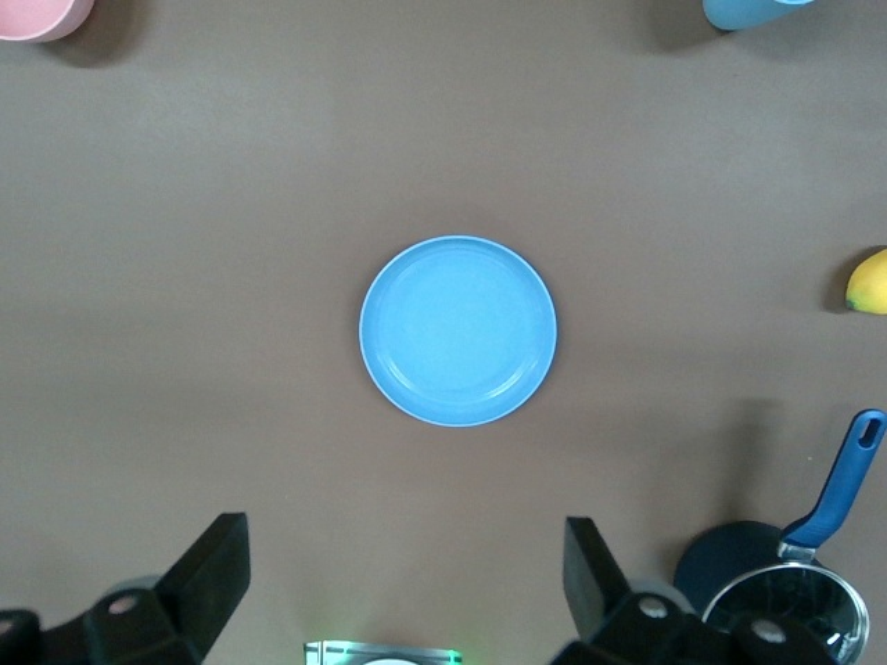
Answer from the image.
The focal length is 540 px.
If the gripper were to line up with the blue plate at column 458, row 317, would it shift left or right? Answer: It's right for the blue plate at column 458, row 317.
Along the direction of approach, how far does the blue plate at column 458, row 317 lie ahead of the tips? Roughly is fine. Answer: 40 centimeters ahead.
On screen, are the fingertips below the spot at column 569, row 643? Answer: No.
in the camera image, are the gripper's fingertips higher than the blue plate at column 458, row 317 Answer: No.
